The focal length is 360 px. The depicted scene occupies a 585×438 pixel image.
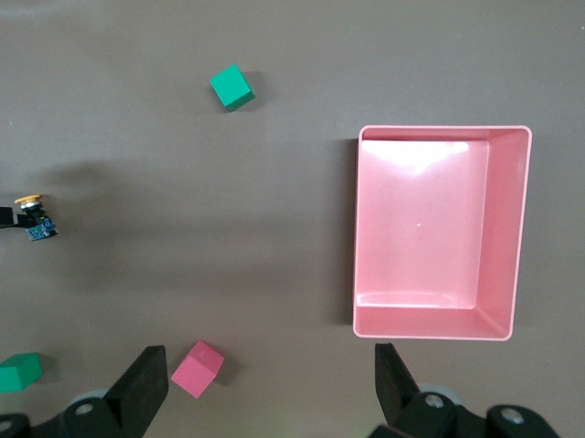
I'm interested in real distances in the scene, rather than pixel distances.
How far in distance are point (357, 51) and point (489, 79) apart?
21.8cm

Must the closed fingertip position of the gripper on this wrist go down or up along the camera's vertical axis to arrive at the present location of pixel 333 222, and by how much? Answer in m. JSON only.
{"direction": "up", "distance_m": 0.057}

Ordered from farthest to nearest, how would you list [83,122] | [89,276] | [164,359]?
[89,276] > [83,122] > [164,359]

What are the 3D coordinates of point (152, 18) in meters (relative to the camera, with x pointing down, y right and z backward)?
(-0.338, -0.238, -0.586)

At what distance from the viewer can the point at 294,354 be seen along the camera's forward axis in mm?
666

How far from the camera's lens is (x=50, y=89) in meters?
0.614

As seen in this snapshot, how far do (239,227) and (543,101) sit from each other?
548mm

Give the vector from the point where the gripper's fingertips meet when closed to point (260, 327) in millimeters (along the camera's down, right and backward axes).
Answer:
(140, -52, -498)

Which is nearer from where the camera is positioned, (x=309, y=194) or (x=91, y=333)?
(x=309, y=194)

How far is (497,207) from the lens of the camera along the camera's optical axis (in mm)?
564

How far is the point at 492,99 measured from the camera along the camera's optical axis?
1.882ft

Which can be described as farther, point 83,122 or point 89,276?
point 89,276

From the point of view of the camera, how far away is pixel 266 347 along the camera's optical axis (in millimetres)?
667

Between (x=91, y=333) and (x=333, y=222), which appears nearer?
(x=333, y=222)

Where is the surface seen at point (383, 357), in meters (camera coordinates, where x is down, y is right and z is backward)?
(0.053, 0.035, -0.137)

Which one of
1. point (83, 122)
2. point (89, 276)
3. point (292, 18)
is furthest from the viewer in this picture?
point (89, 276)

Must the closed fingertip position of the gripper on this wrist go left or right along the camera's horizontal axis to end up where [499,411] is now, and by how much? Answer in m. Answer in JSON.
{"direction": "right", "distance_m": 0.068}

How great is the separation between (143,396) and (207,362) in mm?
558

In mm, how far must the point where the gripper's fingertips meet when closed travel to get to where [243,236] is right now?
480

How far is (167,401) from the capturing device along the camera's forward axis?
0.699 meters

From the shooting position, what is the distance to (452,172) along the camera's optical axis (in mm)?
595

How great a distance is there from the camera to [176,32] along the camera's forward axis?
587mm

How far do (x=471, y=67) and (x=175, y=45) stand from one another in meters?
0.488

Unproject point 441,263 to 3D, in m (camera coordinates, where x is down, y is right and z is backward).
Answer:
(0.076, 0.260, -0.622)

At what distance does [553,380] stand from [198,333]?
663 millimetres

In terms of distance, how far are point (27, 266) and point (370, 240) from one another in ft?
2.128

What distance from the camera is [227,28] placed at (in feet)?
1.906
